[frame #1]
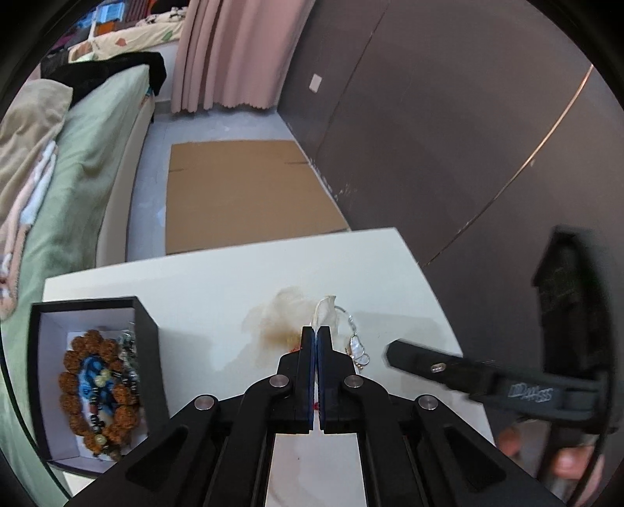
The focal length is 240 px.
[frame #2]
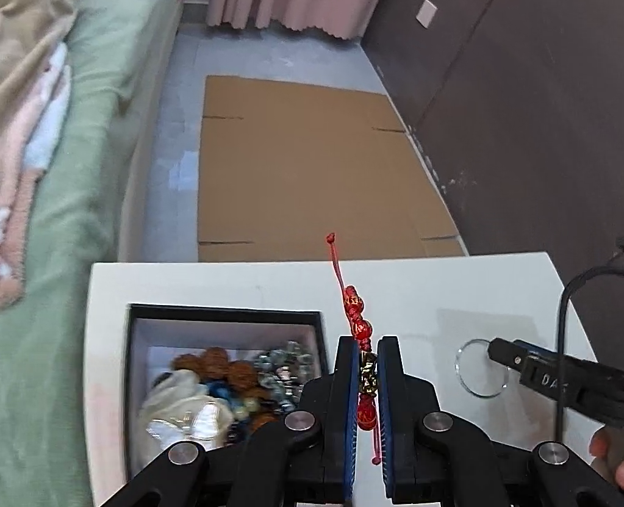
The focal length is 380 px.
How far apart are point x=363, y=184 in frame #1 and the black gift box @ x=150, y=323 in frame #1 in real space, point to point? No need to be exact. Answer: roughly 82cm
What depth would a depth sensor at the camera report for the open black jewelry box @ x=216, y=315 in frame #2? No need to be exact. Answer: roughly 19cm
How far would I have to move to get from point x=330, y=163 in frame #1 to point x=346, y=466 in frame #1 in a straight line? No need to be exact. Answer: roughly 104cm
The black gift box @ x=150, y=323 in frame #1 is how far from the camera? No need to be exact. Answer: roughly 14cm
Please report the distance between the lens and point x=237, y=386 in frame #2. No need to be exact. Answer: roughly 20cm
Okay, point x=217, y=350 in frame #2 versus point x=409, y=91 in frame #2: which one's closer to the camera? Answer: point x=217, y=350 in frame #2
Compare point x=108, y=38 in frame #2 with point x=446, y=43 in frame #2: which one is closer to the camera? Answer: point x=108, y=38 in frame #2
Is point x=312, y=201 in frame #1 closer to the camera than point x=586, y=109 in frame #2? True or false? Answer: false
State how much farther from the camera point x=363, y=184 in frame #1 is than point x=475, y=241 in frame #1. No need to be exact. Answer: roughly 33cm
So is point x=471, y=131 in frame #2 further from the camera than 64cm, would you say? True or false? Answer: true
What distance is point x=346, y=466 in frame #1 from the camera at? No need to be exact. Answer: roughly 15cm
